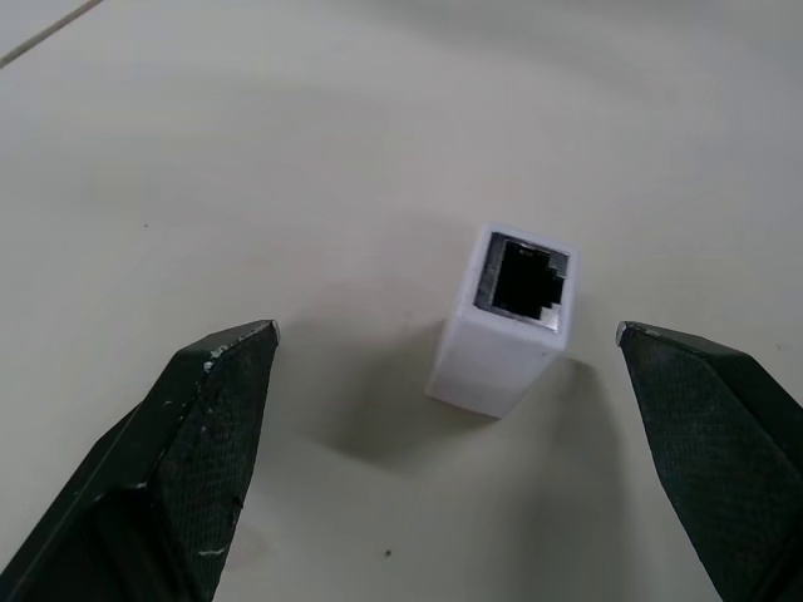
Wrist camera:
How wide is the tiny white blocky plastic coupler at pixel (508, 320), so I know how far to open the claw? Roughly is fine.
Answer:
20 mm
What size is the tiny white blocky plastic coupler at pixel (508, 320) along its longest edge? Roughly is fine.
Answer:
37 mm
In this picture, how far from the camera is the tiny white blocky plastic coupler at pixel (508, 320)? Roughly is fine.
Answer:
82 mm
